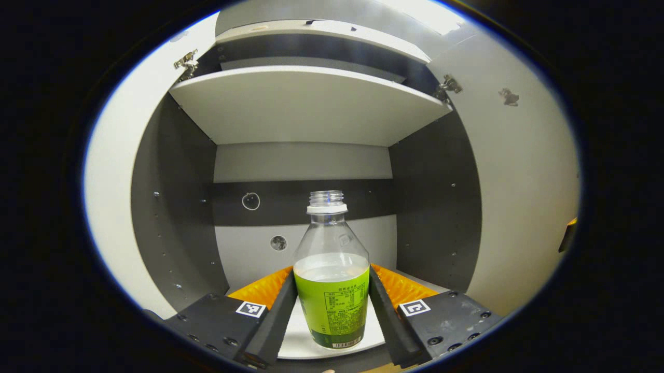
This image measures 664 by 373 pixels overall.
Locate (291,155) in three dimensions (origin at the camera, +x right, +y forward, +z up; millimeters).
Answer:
(-98, 404, 96)

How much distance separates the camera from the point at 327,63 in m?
0.293

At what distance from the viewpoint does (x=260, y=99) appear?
218 millimetres

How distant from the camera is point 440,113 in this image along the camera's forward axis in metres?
0.262

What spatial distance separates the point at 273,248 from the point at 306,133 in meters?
0.322

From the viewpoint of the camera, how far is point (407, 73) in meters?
0.296

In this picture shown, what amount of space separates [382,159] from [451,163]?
0.229 meters

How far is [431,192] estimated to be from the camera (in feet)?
1.083

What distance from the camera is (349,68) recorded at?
12.15 inches

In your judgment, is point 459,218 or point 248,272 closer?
point 459,218

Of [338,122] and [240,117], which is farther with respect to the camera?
[338,122]

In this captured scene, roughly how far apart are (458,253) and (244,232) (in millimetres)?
477

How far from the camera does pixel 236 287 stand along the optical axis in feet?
1.038

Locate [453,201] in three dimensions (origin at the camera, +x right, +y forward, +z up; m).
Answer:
(0.246, 0.265, -0.029)

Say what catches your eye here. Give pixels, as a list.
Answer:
- clear plastic bottle (331,269)
- open grey-walled cabinet (176,206)

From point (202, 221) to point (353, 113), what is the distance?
40.1 centimetres

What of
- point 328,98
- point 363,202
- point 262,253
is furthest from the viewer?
point 363,202

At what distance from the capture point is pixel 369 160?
0.459m
